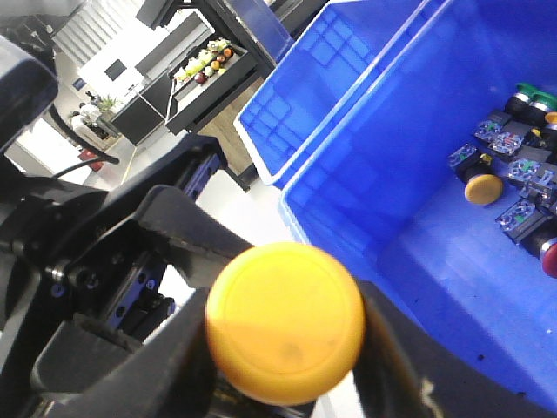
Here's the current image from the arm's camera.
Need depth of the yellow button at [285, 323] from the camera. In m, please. 0.094m
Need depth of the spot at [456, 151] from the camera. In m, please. 0.518m
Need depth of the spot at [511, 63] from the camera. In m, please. 0.491m
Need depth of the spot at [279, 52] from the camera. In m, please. 0.939m
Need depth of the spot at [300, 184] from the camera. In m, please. 0.503m
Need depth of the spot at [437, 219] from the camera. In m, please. 0.518m
